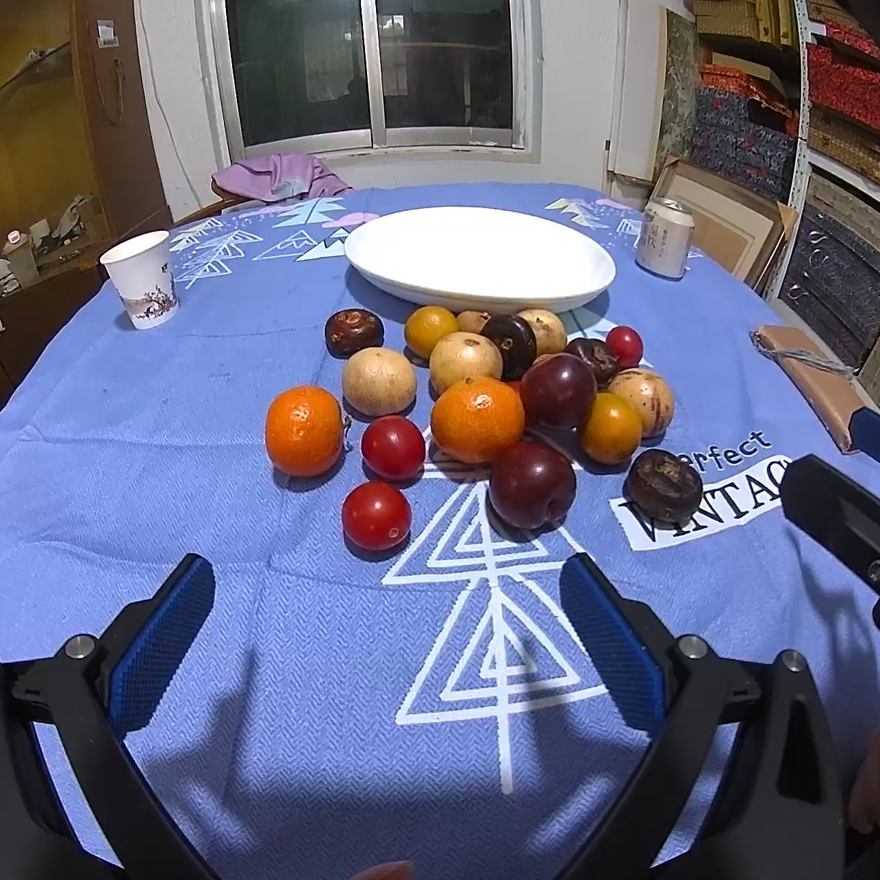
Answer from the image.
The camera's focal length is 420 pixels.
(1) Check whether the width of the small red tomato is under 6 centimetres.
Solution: Yes
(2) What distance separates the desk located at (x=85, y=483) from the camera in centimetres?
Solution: ~22.1 centimetres
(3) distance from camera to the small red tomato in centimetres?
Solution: ~17.4 centimetres
